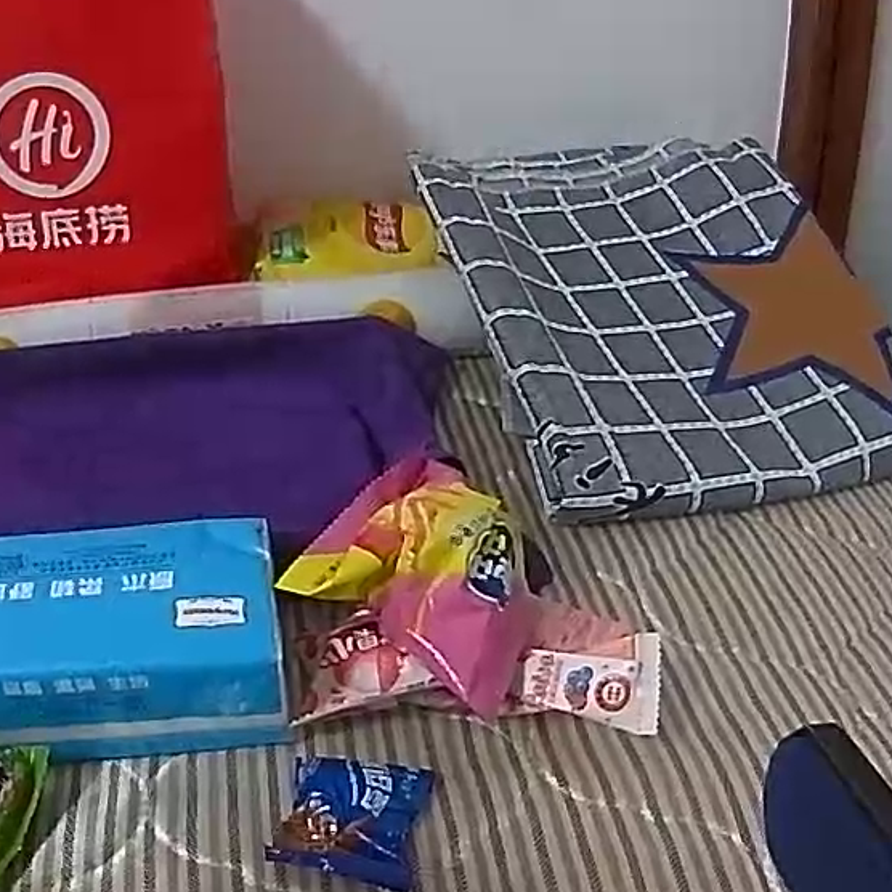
Input: Verify: width of the blue packet > 0.028m?
(1) Yes (2) No
Output: 1
Input: The blue tissue pack — depth?
(1) 0.659m (2) 2.258m (3) 1.220m (4) 0.356m
Output: 4
Input: Distance between the blue packet @ [355, 819] and the blue tissue pack @ [90, 639] please
(1) 0.242m (2) 0.118m
Output: 2
Input: Would you say the red paper bag or the blue packet is farther from the camera?
(1) the blue packet (2) the red paper bag
Output: 2
